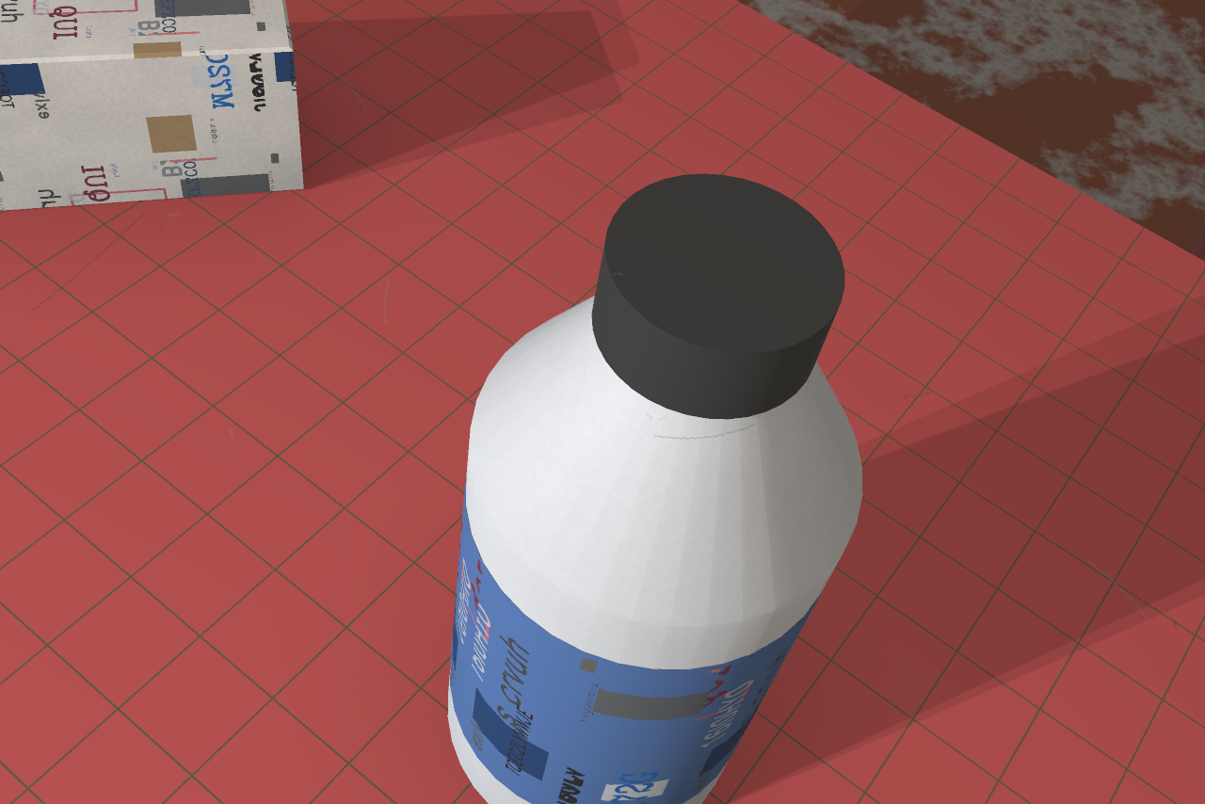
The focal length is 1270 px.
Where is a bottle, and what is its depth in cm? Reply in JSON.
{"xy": [651, 505], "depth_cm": 16.5}
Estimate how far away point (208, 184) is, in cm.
32.9
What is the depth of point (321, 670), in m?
0.258
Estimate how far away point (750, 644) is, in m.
0.182
